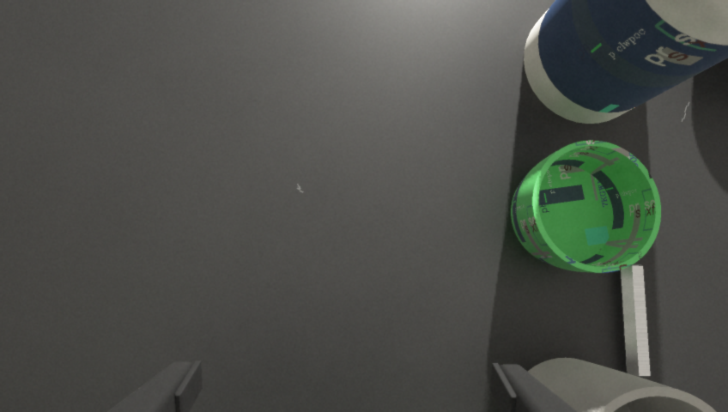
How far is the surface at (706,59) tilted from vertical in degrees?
Approximately 0 degrees
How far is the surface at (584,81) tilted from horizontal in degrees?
Approximately 90 degrees
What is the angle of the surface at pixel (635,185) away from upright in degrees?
Approximately 2 degrees
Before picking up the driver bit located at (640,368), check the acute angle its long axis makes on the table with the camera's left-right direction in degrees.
Approximately 89 degrees
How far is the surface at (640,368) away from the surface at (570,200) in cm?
Approximately 7.3cm
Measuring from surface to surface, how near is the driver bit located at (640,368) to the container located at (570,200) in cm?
Approximately 0.9cm
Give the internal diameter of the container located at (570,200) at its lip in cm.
Approximately 4.6cm
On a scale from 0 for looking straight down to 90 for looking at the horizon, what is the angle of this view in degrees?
Approximately 9 degrees
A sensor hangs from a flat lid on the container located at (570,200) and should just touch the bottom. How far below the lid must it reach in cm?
Approximately 2.4cm
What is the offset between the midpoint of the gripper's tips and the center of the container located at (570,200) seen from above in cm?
Approximately 11.0cm
